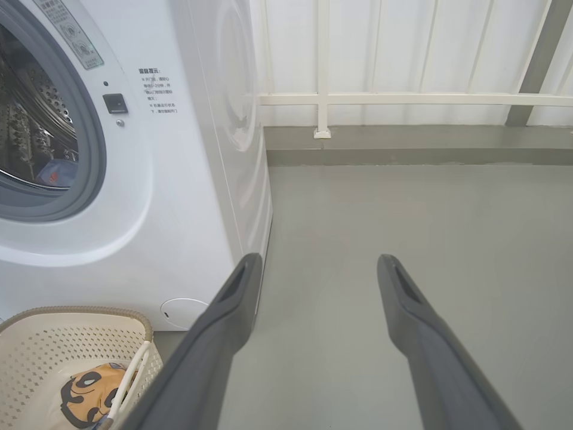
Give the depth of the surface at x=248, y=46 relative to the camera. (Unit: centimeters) 63.2 cm.
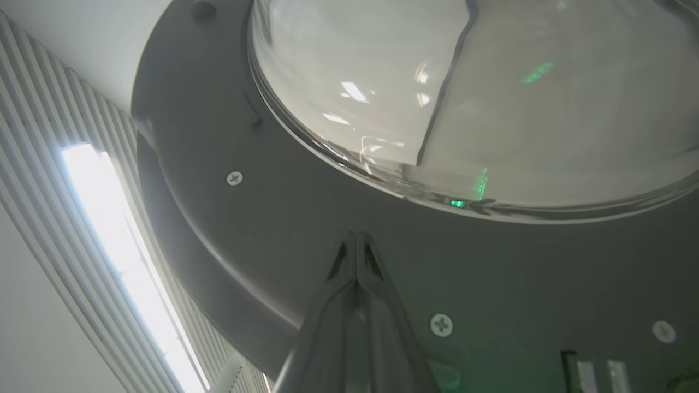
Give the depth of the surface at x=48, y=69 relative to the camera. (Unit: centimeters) 107.3 cm.
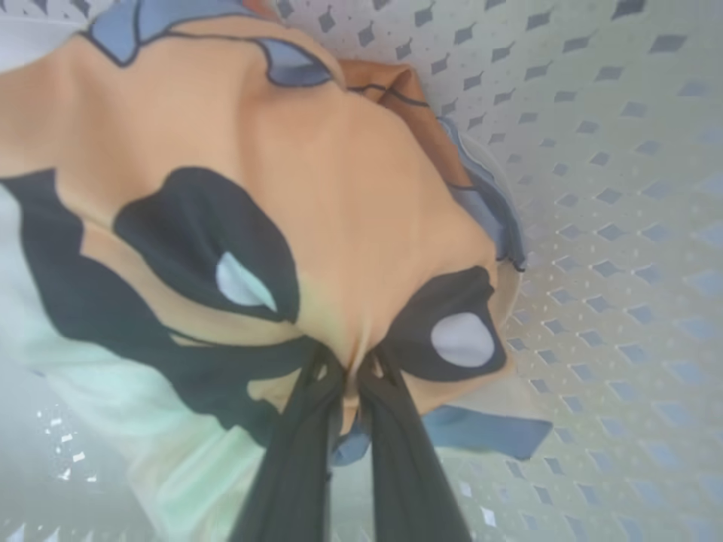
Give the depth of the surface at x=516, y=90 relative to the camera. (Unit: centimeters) 11.1 cm.
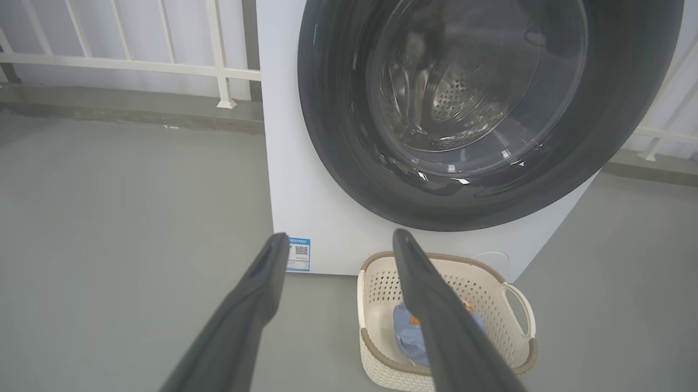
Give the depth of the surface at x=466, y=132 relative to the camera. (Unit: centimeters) 46.3 cm.
